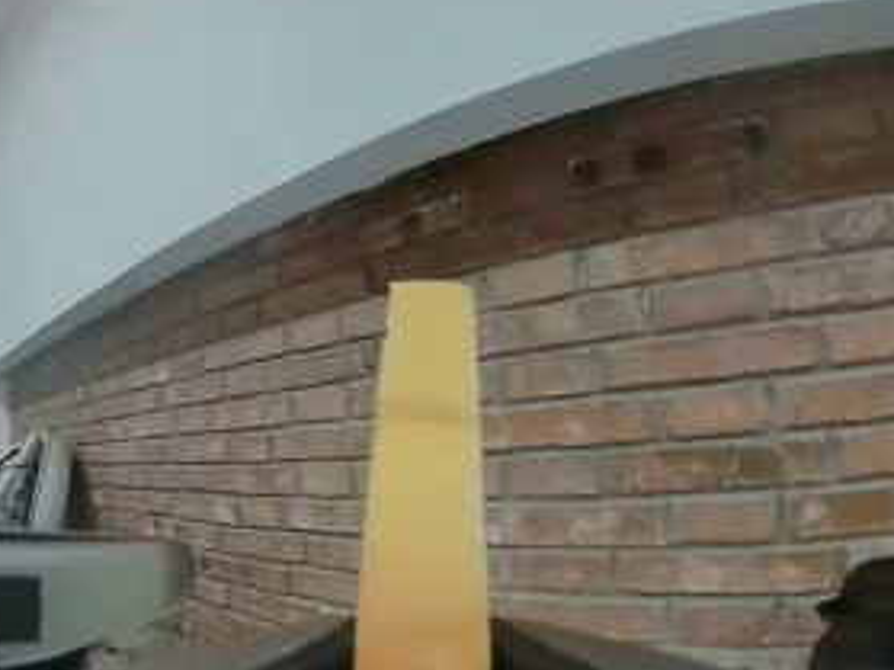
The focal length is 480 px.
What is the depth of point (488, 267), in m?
0.587
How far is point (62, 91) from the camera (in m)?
0.972
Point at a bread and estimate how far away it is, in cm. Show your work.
Location: (421, 626)
Endpoints: (360, 615), (485, 612)
Span in pixels = √((485 − 360)² + (615 − 612)²) = 125 px
True span ≈ 2.4 cm
Distance = focal length × true span / span in pixels = 480 × 2.4 / 125 = 9.2 cm
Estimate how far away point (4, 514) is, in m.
0.887
